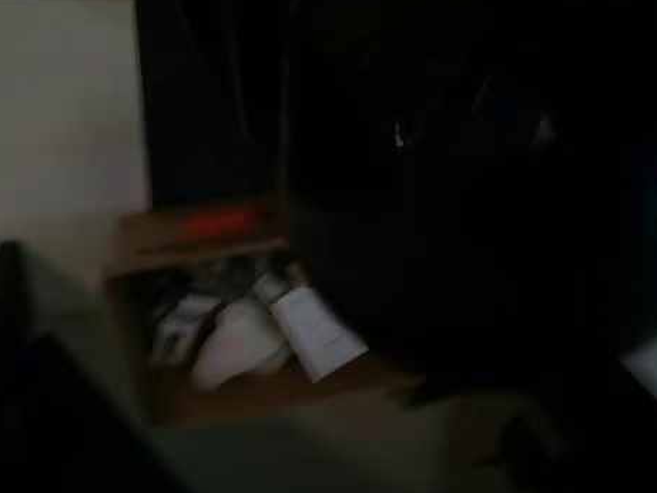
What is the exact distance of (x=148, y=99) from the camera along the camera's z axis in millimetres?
707

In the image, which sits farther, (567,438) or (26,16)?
(567,438)

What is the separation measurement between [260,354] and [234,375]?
0.070 m

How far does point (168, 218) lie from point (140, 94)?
6.66 inches

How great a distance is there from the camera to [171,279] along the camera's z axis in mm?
776

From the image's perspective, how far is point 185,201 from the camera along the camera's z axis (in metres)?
0.789

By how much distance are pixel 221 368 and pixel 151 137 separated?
1.081 ft

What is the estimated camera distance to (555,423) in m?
0.862

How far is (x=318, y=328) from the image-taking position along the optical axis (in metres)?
0.755

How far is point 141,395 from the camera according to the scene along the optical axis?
0.760m

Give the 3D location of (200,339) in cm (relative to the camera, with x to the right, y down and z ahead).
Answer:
(-18.4, 13.4, 81.3)

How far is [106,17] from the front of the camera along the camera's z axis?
2.095ft

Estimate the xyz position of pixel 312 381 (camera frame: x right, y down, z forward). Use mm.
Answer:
(-21, 185, 790)

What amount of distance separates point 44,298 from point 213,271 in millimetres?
256

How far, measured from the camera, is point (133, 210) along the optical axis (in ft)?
2.551

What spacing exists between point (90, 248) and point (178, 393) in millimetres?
246

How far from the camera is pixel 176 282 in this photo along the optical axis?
2.555 ft

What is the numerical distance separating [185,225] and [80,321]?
0.244 metres

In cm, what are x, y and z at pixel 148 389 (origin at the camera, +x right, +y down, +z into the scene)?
(-25.4, 20.3, 79.8)
